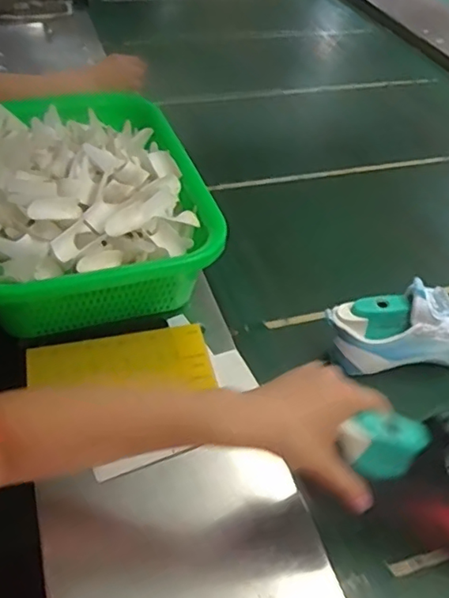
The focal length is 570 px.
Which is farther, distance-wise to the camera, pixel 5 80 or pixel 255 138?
pixel 255 138

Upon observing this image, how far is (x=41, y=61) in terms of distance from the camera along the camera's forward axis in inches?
52.25

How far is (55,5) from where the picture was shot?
1440 mm

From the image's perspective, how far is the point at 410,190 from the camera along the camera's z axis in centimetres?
98.1

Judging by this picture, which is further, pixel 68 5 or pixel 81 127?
pixel 68 5

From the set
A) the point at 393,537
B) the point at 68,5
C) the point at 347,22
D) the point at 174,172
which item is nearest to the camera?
the point at 393,537

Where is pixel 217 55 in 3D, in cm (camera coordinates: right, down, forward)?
(-2.1, -74.1, 173.5)

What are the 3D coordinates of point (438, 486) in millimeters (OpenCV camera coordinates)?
(181, 158, 489)

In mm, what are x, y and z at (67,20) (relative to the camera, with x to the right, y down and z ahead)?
(-401, -712, 1447)

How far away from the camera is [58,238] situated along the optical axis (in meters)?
0.596

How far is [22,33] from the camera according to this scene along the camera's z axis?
136.7 cm

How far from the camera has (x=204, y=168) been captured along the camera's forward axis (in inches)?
51.54

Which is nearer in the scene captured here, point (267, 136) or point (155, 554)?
point (155, 554)

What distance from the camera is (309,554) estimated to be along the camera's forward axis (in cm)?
51.0

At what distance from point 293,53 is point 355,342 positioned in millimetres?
1381

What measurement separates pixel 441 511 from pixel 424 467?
0.038 metres

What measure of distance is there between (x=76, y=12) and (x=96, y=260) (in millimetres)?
1144

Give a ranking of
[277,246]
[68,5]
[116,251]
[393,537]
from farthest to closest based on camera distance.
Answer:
[68,5] > [277,246] > [116,251] > [393,537]

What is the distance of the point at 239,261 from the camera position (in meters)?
0.794

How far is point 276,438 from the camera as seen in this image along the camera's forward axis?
43.4 cm

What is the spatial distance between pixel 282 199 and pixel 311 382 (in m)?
0.550

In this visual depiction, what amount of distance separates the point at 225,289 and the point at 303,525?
0.308 meters

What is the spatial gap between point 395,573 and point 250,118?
98.2cm
